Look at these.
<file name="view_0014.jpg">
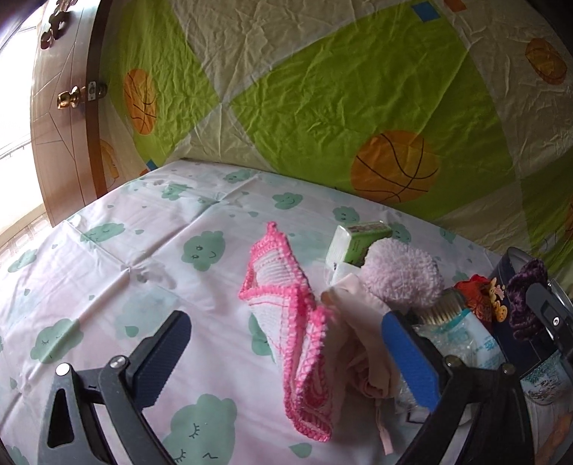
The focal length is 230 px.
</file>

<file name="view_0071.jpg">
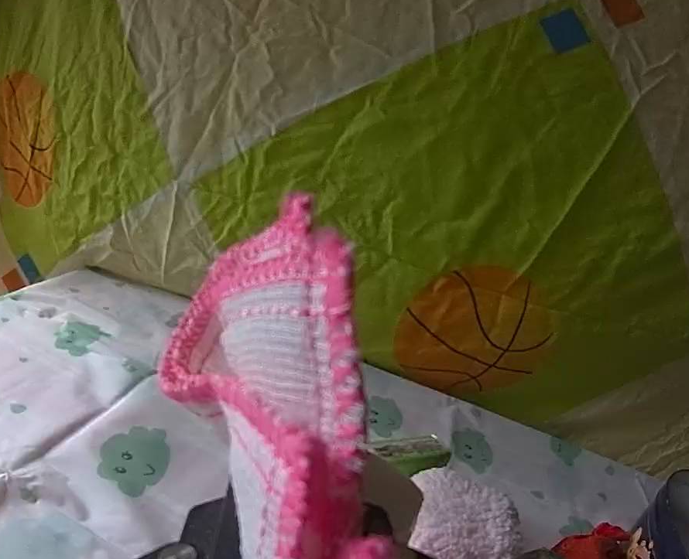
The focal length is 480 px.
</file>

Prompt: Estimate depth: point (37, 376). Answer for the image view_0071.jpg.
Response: 0.301 m.

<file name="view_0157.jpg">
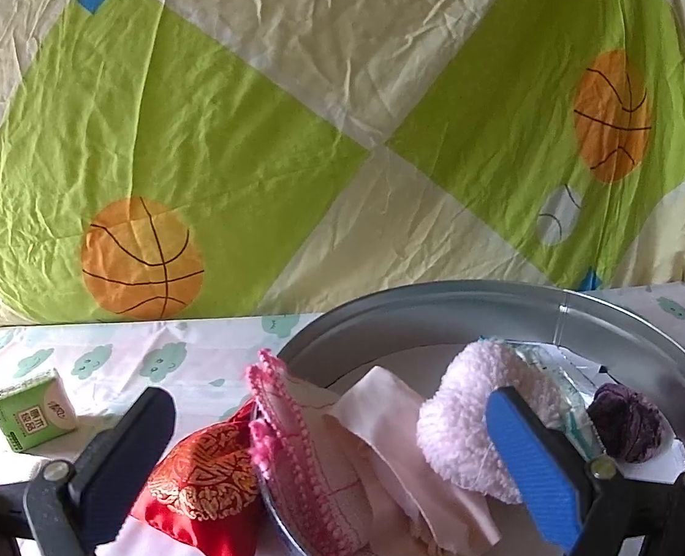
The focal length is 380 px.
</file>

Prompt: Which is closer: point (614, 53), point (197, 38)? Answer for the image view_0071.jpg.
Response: Point (614, 53).

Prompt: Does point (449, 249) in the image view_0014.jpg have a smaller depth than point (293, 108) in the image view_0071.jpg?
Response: Yes.

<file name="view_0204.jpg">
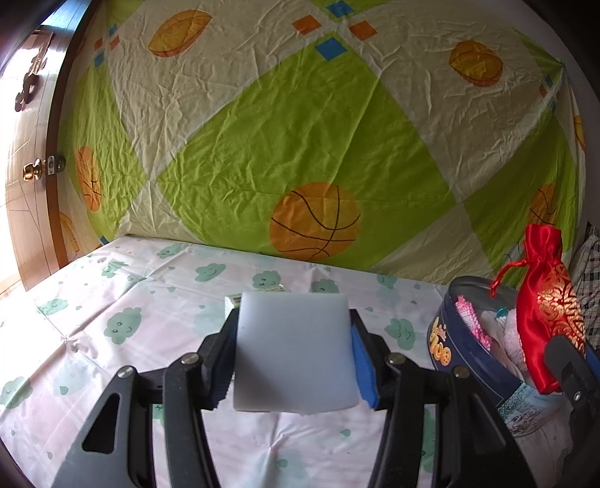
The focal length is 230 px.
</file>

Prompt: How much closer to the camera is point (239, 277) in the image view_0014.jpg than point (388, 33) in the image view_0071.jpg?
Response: 0.166 m.

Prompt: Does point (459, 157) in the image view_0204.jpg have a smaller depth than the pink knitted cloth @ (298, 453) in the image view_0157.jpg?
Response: No.

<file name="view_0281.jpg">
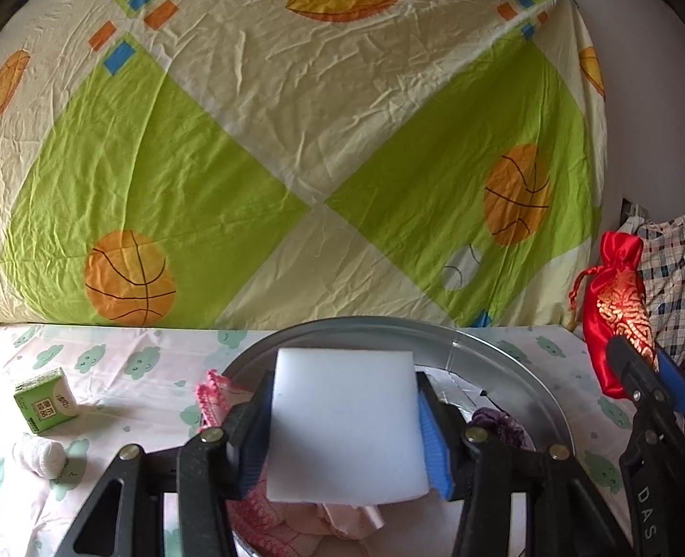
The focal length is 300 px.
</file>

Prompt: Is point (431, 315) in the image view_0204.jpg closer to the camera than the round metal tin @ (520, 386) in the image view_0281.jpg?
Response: No.

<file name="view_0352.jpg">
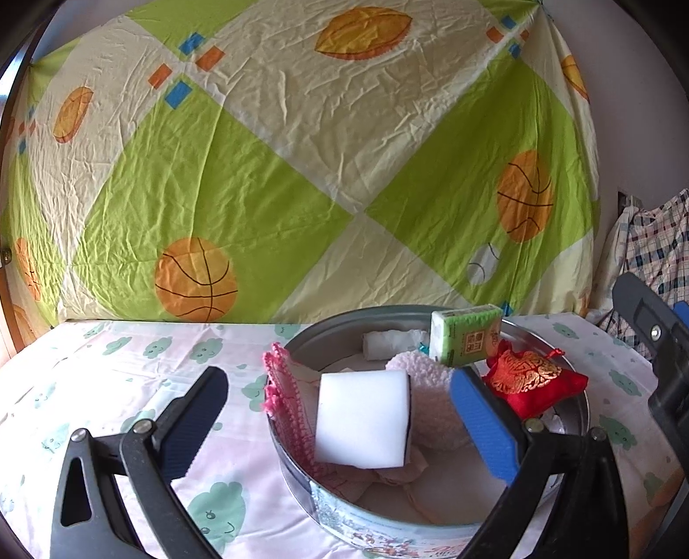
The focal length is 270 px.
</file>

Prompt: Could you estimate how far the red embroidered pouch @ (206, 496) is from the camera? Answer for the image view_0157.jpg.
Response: 0.151 m.

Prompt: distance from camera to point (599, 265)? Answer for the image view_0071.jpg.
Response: 0.389 m.

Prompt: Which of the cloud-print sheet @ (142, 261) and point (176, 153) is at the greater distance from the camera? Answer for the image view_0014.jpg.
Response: Point (176, 153).

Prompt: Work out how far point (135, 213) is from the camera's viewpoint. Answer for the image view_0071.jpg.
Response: 0.468 m.

